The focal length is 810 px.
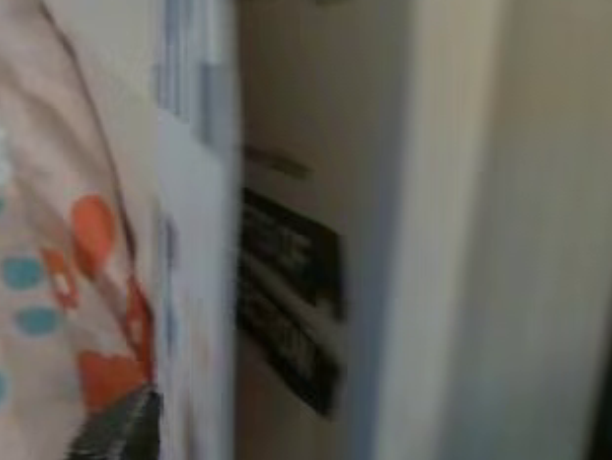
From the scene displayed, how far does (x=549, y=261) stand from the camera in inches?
2.73

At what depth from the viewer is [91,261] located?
246mm

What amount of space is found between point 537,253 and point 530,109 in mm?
12

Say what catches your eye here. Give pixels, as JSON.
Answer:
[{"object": "book", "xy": [312, 190]}]

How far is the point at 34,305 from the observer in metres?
0.23

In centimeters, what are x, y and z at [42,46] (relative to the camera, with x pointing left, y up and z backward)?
(11.2, 7.8, -33.6)

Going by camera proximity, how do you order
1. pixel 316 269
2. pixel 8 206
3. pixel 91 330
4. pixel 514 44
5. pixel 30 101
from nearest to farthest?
pixel 514 44, pixel 316 269, pixel 91 330, pixel 8 206, pixel 30 101

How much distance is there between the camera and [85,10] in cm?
30.1

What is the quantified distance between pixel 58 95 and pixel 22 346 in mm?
130

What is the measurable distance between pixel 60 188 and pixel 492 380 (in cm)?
22.5

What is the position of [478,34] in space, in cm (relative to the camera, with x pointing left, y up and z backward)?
(-1.4, 1.5, -6.5)

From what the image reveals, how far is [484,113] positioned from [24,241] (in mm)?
211

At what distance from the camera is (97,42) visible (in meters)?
0.29

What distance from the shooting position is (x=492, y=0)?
2.51 inches

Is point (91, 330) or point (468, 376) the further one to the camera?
point (91, 330)

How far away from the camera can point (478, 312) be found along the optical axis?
6.8cm

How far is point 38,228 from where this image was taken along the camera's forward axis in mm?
254

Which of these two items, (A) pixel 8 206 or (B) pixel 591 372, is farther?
(A) pixel 8 206
